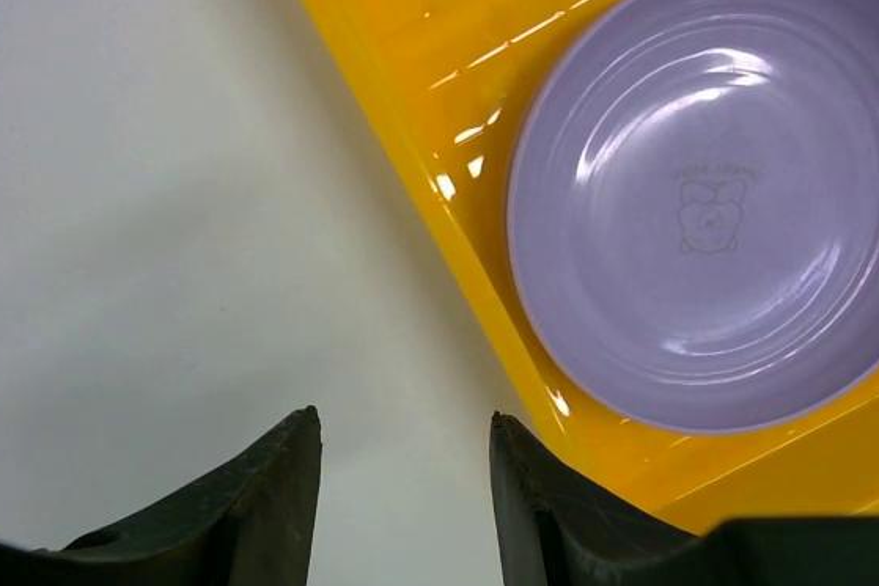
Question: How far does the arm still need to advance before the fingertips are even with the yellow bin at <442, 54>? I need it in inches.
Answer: Around 7.7 inches.

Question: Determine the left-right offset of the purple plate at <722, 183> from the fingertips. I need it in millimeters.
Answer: Right 140 millimeters.

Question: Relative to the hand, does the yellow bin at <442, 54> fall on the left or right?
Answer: Right.

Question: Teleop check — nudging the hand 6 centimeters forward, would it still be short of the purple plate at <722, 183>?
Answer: Yes.

